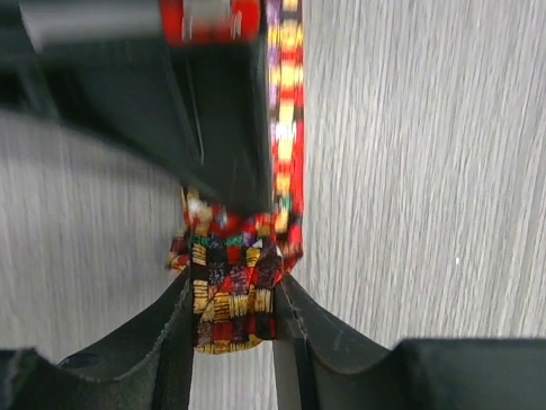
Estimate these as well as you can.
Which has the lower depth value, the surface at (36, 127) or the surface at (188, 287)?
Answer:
The surface at (188, 287)
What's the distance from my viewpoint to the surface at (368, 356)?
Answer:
About 7.7 cm
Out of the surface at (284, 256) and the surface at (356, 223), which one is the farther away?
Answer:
The surface at (356, 223)
